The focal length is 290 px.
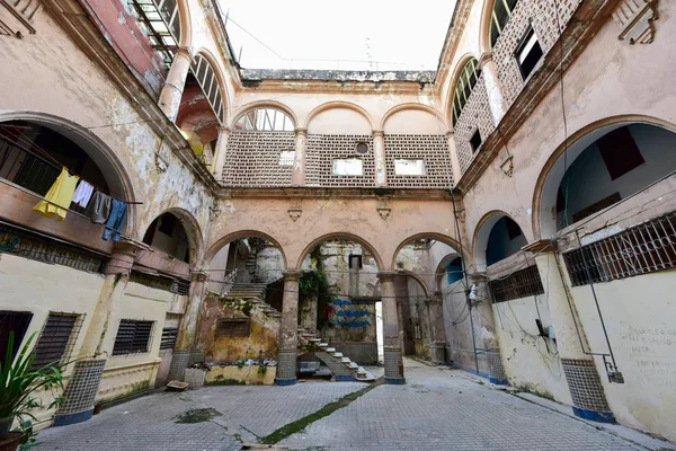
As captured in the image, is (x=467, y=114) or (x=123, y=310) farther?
(x=467, y=114)

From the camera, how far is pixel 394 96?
496 inches

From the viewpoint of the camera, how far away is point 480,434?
4.74 meters

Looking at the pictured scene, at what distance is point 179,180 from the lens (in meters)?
8.36

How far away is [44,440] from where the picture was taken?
173 inches

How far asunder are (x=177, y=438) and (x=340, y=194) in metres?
7.99

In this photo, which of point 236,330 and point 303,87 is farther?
point 303,87

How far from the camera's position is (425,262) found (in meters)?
16.5

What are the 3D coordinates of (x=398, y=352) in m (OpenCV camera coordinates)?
(1.93, 4.07, 9.16)

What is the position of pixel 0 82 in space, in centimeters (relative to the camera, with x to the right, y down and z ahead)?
(-474, -200, 401)

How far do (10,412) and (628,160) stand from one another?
34.0 ft

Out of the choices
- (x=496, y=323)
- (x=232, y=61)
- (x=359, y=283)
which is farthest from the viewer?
(x=359, y=283)

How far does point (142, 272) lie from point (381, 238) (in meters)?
7.21

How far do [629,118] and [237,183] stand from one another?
10.7 m

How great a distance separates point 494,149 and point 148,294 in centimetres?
1043

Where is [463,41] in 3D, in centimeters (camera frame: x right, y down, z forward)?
(454, -666, 1031)

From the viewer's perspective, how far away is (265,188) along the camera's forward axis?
10.5m

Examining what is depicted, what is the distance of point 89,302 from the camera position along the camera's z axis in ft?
19.1

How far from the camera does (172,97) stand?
27.1ft

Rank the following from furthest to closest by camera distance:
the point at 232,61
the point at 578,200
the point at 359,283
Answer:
the point at 359,283
the point at 232,61
the point at 578,200

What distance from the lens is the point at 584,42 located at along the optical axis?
17.1 feet

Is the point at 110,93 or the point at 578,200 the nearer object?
the point at 110,93

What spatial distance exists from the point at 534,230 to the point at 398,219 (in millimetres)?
4472
